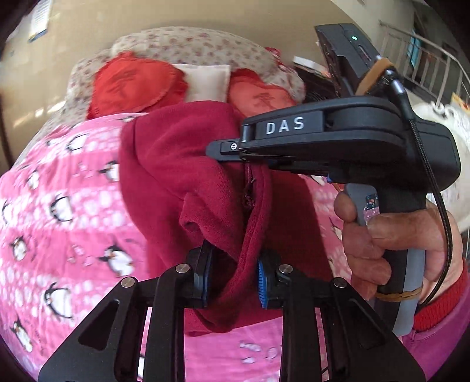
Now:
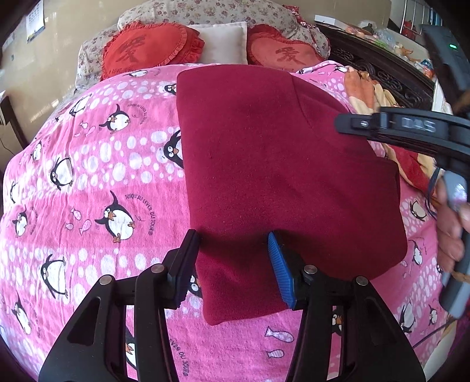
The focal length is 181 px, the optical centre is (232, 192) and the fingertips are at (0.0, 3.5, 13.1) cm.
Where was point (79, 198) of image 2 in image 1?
[81, 236]
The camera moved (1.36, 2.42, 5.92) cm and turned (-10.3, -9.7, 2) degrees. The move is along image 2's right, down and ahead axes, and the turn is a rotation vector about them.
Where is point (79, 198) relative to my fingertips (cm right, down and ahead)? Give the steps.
In image 1: (81, 236)
Lens distortion: significant, but it mostly cancels in the depth
With the camera's turn undone = (81, 236) rotated by (10.3, 9.7, -2) degrees = (131, 204)
Disparity in x = 131 − 79 = 52 px
Pixels from centre = 131 − 232 = -101 px
Depth = (focal length × move right − pixels from centre × move ahead) / disparity = (181 × 1.36 − (-101) × 5.92) / 52 = (246.16 − (-597.92)) / 52 = 844.08 / 52 = 16.2 cm
Right of the camera ≈ -18.6 cm
Down from the camera ≈ 0.8 cm
Offset = (right, down, depth) − fingertips = (-18.6, 0.8, 16.2) − (0.0, 3.5, 13.1) = (-18.6, -2.7, 3.1) cm
Would closing now pinch that exact spot? no
